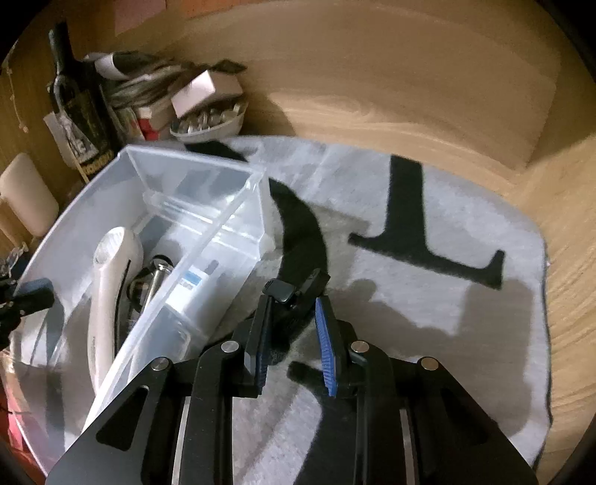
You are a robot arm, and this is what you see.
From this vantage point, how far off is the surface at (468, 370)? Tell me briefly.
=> Somewhere near 11.7 cm.
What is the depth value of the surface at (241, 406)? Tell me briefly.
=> 11.8 cm or so.
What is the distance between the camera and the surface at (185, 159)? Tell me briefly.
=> 14.4 cm, roughly.
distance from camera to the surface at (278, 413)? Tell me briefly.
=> 11.6 cm from the camera.
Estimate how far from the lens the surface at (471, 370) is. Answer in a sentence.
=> It's 11.6 cm away.
